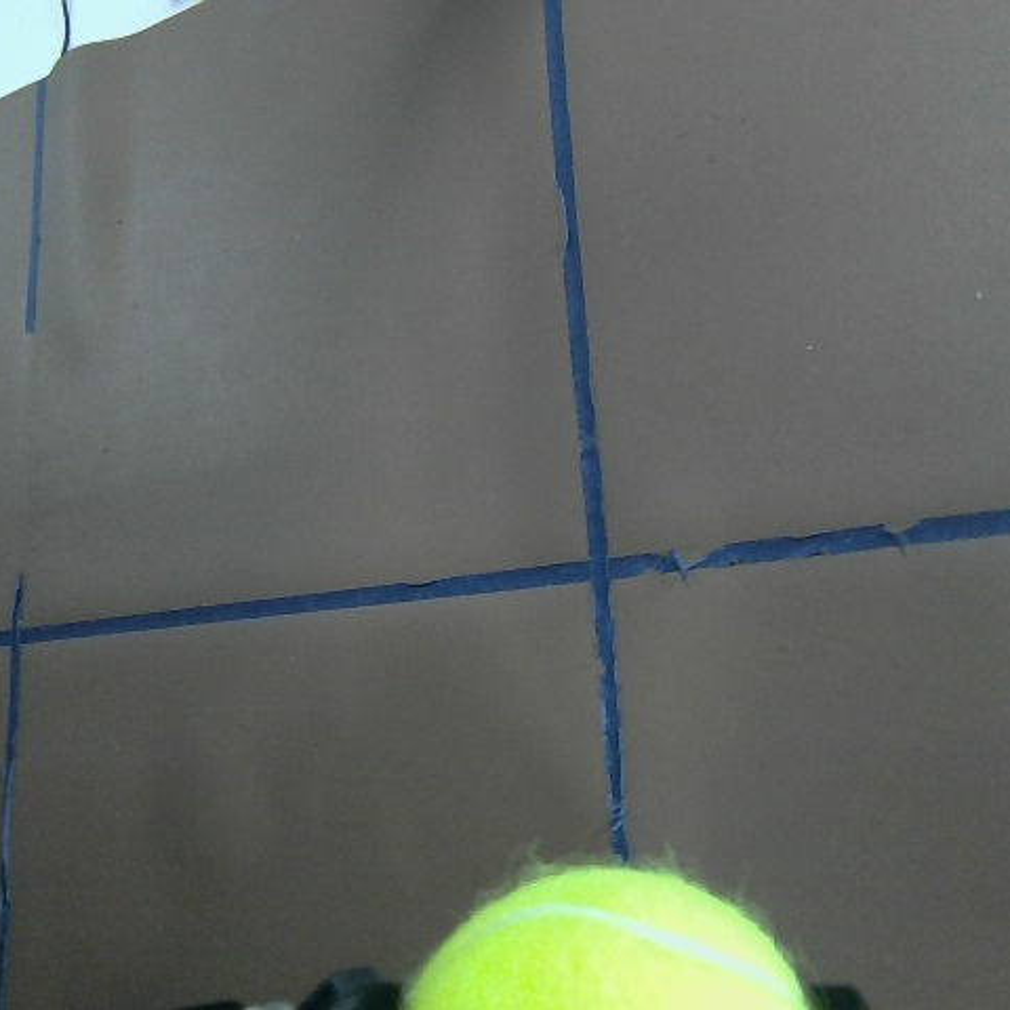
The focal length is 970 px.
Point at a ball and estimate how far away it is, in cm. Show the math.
Pixel: (583, 937)
Opposite edges: (447, 938), (771, 938)
Size in pixels = 771 − 447 = 324 px
Physical size ≈ 5.3 cm
Depth = focal length × physical size / size in pixels = 970 × 5.3 / 324 = 15.9 cm
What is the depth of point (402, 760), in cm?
48.3
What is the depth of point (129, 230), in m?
0.634
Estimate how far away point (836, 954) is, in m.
0.382
